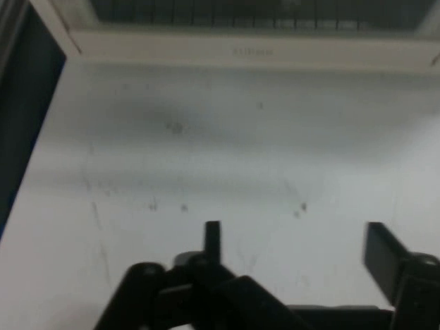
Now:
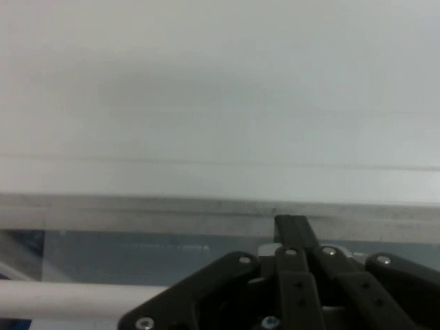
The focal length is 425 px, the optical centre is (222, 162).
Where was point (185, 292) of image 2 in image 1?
on the gripper
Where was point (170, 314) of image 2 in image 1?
on the gripper
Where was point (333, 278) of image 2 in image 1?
on the gripper
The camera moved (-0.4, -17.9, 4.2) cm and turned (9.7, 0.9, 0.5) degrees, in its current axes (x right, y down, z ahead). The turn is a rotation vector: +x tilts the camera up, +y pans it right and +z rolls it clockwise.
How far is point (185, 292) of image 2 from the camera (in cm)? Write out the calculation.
Match in image 1: it moves with the camera, so can't triangulate
Estimated depth ≈ 11.4 cm
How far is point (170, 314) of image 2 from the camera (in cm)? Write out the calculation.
Match in image 1: it moves with the camera, so can't triangulate
Estimated depth ≈ 10.4 cm
